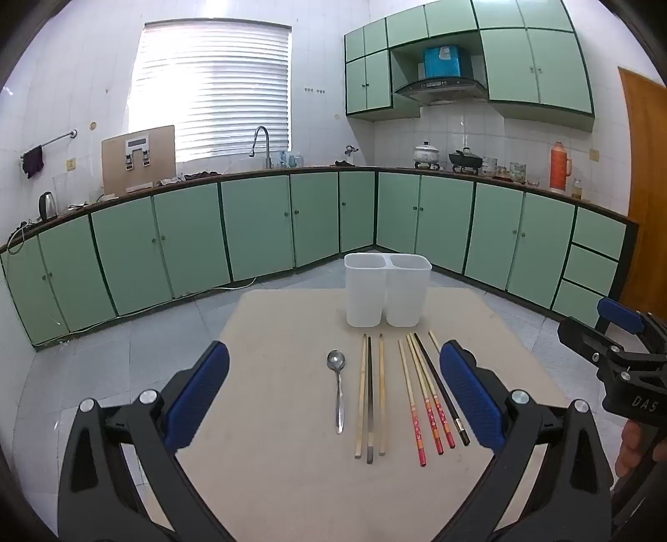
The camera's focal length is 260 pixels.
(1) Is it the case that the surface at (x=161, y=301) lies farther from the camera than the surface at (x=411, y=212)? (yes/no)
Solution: no
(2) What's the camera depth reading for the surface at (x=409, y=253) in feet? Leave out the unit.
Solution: 7.0
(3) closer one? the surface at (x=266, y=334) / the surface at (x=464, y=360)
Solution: surface at (x=464, y=360)
